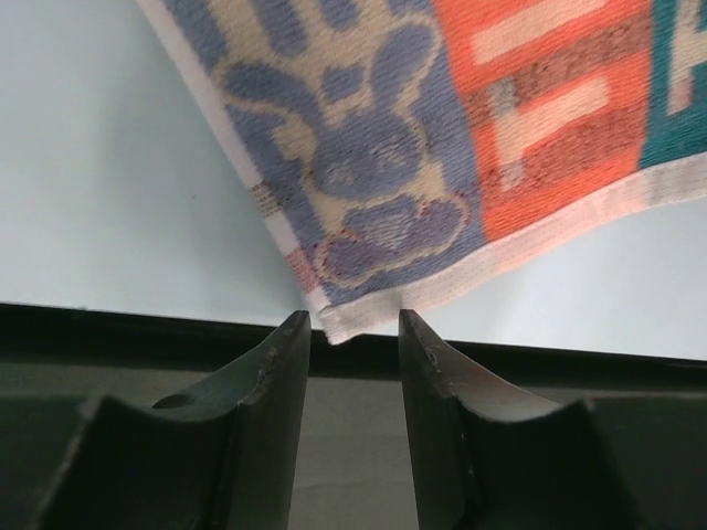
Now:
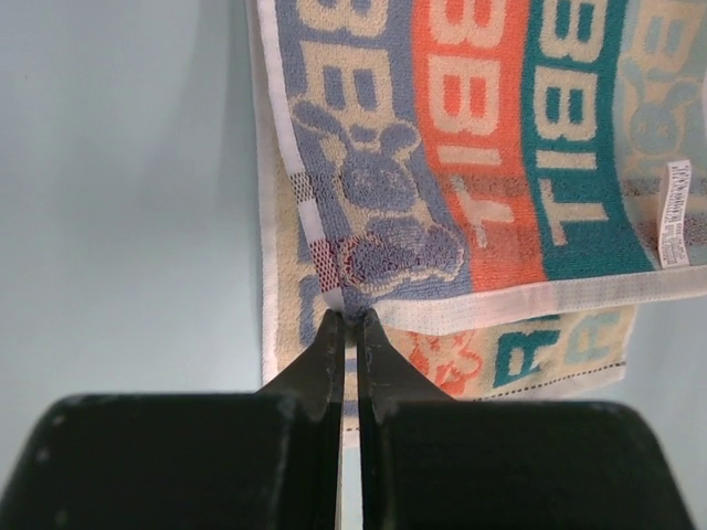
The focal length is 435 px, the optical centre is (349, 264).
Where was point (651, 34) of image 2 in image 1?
out of view
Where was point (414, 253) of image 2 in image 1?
moved
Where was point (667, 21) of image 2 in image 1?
out of view
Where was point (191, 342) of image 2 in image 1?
out of view
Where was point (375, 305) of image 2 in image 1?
moved
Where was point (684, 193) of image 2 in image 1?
out of view
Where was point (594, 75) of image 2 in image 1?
out of view
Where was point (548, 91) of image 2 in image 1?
out of view
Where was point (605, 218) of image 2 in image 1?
out of view
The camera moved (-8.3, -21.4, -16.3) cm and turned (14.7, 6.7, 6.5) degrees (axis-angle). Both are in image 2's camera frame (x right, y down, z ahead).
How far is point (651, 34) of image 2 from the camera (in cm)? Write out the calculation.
Match in image 1: out of view, so can't triangulate
Depth ≈ 22.3 cm
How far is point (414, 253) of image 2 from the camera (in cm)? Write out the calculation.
Match in image 1: it moved, so can't triangulate
Depth ≈ 17.0 cm
